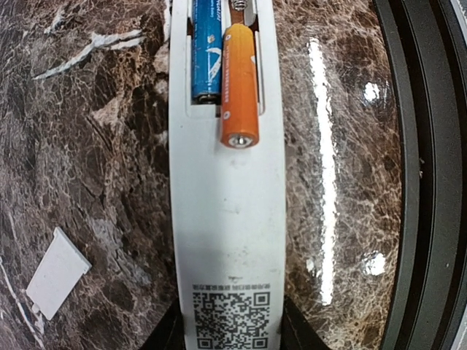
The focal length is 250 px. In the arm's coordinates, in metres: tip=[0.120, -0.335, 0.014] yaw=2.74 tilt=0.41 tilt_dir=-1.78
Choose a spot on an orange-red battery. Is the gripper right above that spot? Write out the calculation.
Orange-red battery: at (238, 84)
Where the gripper would land: (234, 303)
Gap right in the image: about 0.005 m
Gap up in the image: about 0.079 m
Image right, in the arm's axes = (cos(yaw), sin(yaw)) = (cos(2.74), sin(2.74)) = (-0.920, 0.391)
Image up, in the arm's axes = (-sin(yaw), cos(yaw)) = (-0.391, -0.920)
Move = gap right * image right + gap up * image up = 0.005 * (-0.920, 0.391) + 0.079 * (-0.391, -0.920) = (-0.035, -0.071) m
Target = tip + move = (0.120, -0.335) + (-0.035, -0.071) = (0.085, -0.406) m
Distance to move = sqrt((-0.035)^2 + (-0.071)^2) = 0.079 m
Lined up (within 0.02 m)? 0.079 >= 0.02, so no
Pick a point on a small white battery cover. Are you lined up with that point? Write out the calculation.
Small white battery cover: at (57, 272)
Where the gripper would land: (234, 303)
Gap right in the image: about -0.092 m
Gap up in the image: about 0.005 m
Image right, in the arm's axes = (cos(yaw), sin(yaw)) = (cos(2.74), sin(2.74)) = (-0.920, 0.391)
Image up, in the arm's axes = (-sin(yaw), cos(yaw)) = (-0.391, -0.920)
Move = gap right * image right + gap up * image up = -0.092 * (-0.920, 0.391) + 0.005 * (-0.391, -0.920) = (0.083, -0.041) m
Target = tip + move = (0.120, -0.335) + (0.083, -0.041) = (0.203, -0.376) m
Distance to move = sqrt(0.083^2 + (-0.041)^2) = 0.093 m
Lined up (within 0.02 m)? 0.093 >= 0.02, so no
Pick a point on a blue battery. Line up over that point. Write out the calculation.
Blue battery: at (206, 51)
Where the gripper would land: (234, 303)
Gap right in the image: about -0.004 m
Gap up in the image: about 0.094 m
Image right, in the arm's axes = (cos(yaw), sin(yaw)) = (cos(2.74), sin(2.74)) = (-0.920, 0.391)
Image up, in the arm's axes = (-sin(yaw), cos(yaw)) = (-0.391, -0.920)
Move = gap right * image right + gap up * image up = -0.004 * (-0.920, 0.391) + 0.094 * (-0.391, -0.920) = (-0.033, -0.088) m
Target = tip + move = (0.120, -0.335) + (-0.033, -0.088) = (0.087, -0.423) m
Distance to move = sqrt((-0.033)^2 + (-0.088)^2) = 0.094 m
Lined up already (within 0.02 m)? 0.094 >= 0.02, so no
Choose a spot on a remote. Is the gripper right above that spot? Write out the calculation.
Remote: at (226, 219)
Where the gripper would land: (234, 303)
Gap right in the image: about 0.001 m
Gap up in the image: about 0.042 m
Image right, in the arm's axes = (cos(yaw), sin(yaw)) = (cos(2.74), sin(2.74)) = (-0.920, 0.391)
Image up, in the arm's axes = (-sin(yaw), cos(yaw)) = (-0.391, -0.920)
Move = gap right * image right + gap up * image up = 0.001 * (-0.920, 0.391) + 0.042 * (-0.391, -0.920) = (-0.017, -0.038) m
Target = tip + move = (0.120, -0.335) + (-0.017, -0.038) = (0.103, -0.373) m
Distance to move = sqrt((-0.017)^2 + (-0.038)^2) = 0.042 m
Lined up (within 0.02 m)? 0.042 >= 0.02, so no
